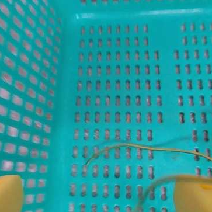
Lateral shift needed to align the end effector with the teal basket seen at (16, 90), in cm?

Around 5.4 centimeters left.

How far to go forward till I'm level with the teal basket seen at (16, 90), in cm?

Still 7.2 centimeters.

